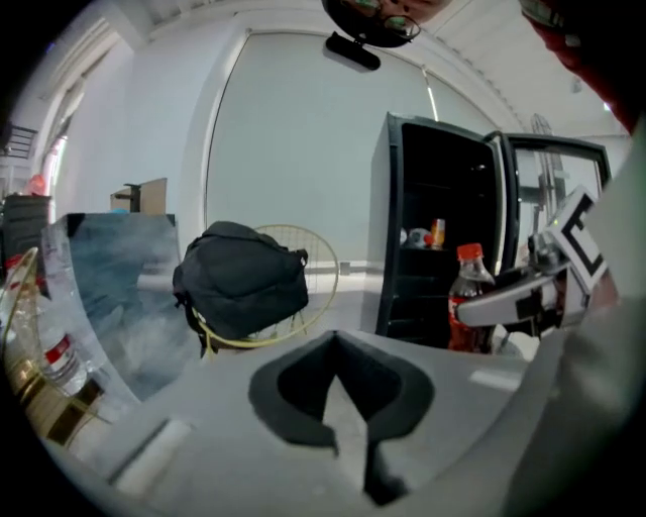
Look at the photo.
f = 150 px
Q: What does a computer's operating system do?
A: It manages the computer's hardware and lets other programs run.
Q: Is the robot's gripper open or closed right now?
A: The gripper holding the bottle looks closed around it.
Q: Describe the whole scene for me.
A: This is a wide, fisheye view of a bright room with pale walls. A black bag rests on a round, yellow-framed chair in the middle, and to its right a small black fridge stands with its door open. A gripper is next to a bottle of dark drink with a red cap, and more bottles can be seen at the left edge.
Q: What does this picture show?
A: It shows a fisheye view of a room with a black bag on a yellow-framed chair, an open black fridge and a gripper at a bottle of dark drink.
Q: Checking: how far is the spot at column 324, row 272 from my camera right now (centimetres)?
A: 103.4 cm
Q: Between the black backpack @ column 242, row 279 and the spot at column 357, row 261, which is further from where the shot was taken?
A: the spot at column 357, row 261
